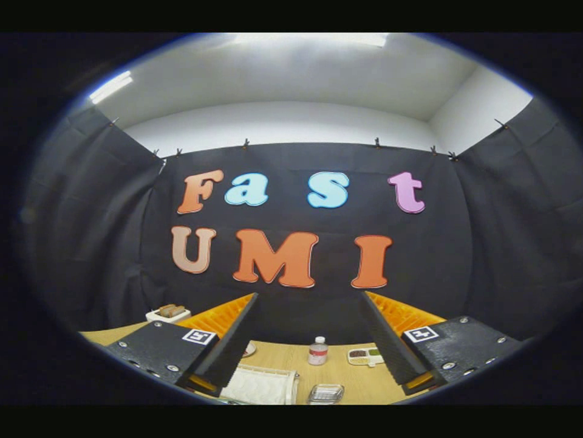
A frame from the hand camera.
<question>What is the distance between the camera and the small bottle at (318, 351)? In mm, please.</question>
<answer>That's 552 mm.</answer>
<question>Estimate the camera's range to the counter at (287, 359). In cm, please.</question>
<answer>Close to 60.8 cm.</answer>
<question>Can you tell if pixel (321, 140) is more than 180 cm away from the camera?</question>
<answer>Nope.</answer>
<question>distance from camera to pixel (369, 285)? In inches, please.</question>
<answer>27.6 in or so.</answer>
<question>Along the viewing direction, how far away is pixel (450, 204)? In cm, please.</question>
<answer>Close to 74.5 cm.</answer>
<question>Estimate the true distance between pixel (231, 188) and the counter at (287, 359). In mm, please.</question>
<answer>The distance is about 898 mm.</answer>
